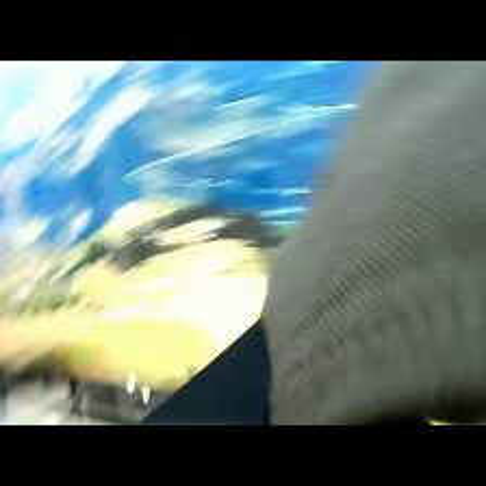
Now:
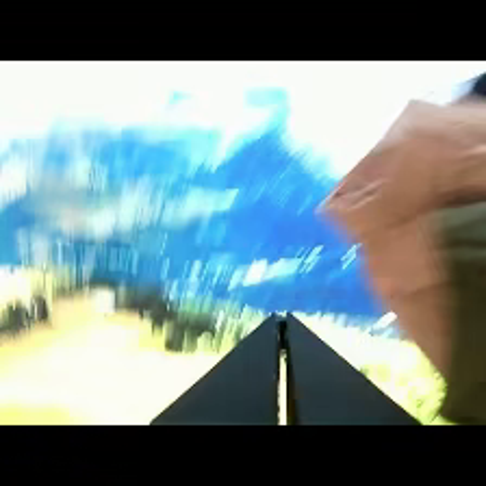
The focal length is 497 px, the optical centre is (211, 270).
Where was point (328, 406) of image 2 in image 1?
on the gripper
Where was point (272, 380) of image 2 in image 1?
on the gripper
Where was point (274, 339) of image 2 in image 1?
on the gripper
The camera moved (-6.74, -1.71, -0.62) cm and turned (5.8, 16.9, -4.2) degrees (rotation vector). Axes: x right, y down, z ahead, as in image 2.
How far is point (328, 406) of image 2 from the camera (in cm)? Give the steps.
In image 1: it moves with the camera, so can't triangulate
Estimated depth ≈ 10.3 cm
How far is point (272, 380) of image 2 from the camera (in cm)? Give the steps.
In image 1: it moves with the camera, so can't triangulate
Estimated depth ≈ 11.7 cm
